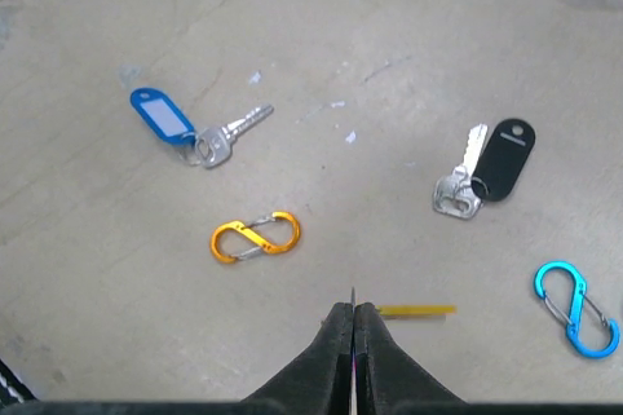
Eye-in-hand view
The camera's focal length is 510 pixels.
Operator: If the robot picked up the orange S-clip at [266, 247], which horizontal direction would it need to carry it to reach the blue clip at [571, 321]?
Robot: right
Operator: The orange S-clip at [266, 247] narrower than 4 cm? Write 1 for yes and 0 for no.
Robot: 1
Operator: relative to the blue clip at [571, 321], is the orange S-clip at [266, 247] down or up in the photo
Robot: up
